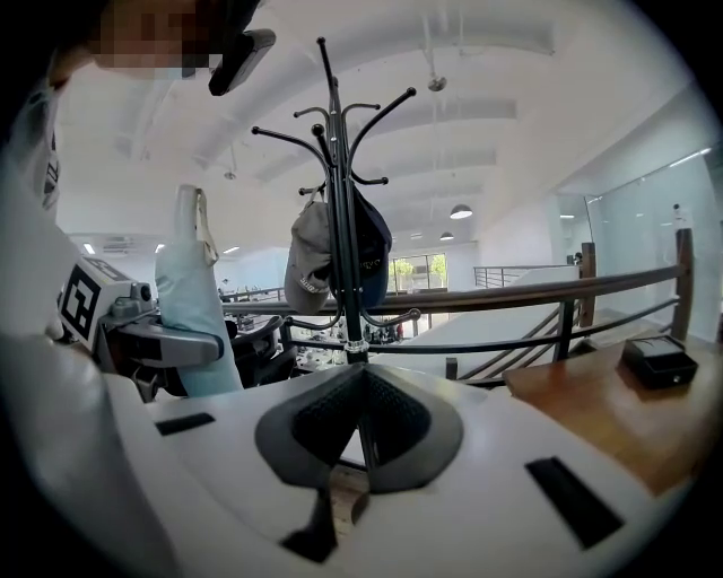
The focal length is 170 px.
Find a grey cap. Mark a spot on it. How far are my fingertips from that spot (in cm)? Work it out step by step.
Where the fingertips would meet: at (352, 367), depth ≈ 10.7 cm
Grey cap: at (310, 253), depth ≈ 36.7 cm
Forward = object depth - fingertip depth = 36.7 - 10.7 = 26.0 cm
Right of the fingertips ≈ -11.1 cm
Down from the fingertips ≈ -12.7 cm
Distance = √(forward² + right² + down²) = √(26.0² + (-11.1)² + (-12.7)²) = 31.0 cm
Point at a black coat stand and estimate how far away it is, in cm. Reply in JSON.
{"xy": [334, 155], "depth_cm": 33.6}
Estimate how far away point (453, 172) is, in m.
3.181
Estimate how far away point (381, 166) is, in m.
3.145
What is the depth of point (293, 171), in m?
2.945
